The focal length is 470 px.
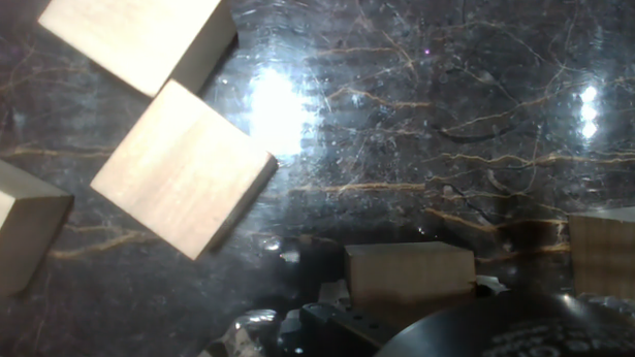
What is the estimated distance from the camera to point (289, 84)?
22.9 centimetres

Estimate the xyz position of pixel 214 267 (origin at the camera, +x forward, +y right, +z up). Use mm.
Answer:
(226, -50, -43)

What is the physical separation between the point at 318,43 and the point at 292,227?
3.58 inches

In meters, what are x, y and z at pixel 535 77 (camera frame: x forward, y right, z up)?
(0.238, 0.111, 0.051)

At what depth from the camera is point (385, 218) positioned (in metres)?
0.232

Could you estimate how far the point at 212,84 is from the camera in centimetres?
22.6

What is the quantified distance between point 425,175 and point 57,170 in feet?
0.578

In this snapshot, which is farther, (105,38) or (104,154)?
(104,154)

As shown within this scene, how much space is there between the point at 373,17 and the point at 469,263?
12.7 cm

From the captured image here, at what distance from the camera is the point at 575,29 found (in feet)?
0.786

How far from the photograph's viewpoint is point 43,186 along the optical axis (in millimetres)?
211

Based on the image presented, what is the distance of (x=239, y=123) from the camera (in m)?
0.227

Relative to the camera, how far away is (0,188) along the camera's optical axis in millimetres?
176

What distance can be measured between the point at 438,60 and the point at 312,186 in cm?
8.9

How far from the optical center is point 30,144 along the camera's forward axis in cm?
22.0

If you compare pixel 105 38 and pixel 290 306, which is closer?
pixel 105 38

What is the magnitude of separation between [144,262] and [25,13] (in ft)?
0.420

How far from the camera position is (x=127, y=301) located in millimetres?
223

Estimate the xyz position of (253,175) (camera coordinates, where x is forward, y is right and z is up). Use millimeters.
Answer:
(180, -25, 1)

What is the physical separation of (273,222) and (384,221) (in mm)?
55
